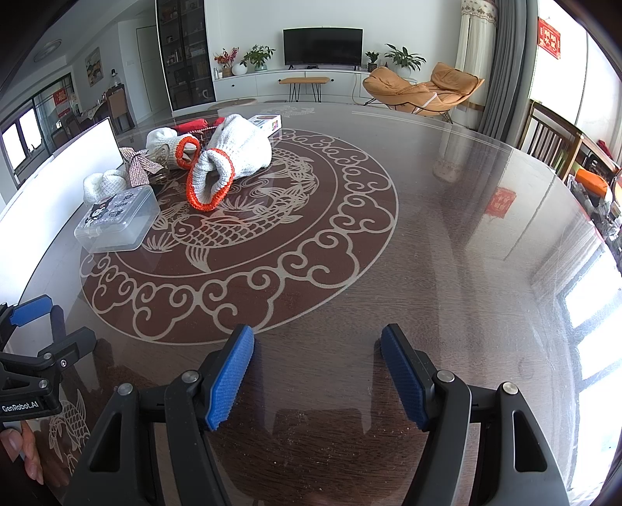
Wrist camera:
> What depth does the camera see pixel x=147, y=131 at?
Roughly 433mm.
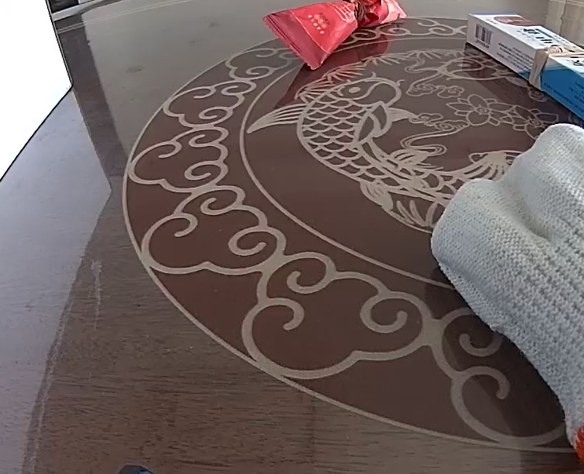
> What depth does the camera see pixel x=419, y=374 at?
Roughly 124mm.
